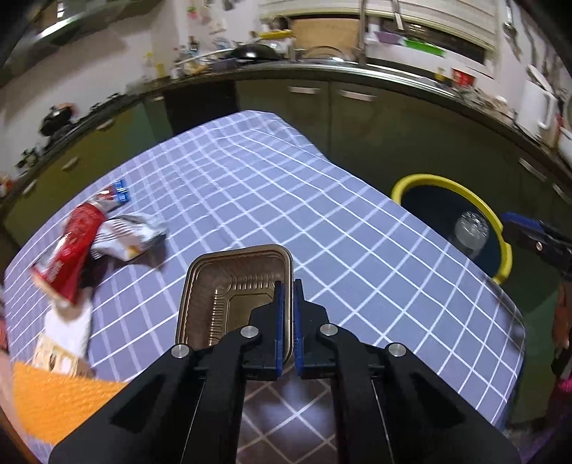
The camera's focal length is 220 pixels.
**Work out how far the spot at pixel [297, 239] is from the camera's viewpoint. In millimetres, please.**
Around 189 mm.

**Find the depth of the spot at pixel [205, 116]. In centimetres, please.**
About 91.4 cm.

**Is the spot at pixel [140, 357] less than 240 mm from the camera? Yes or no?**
Yes

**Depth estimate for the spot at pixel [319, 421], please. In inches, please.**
Close to 3.8 in.

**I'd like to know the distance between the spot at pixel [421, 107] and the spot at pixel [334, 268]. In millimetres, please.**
I get 585 mm.

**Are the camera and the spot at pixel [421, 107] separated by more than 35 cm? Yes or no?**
Yes

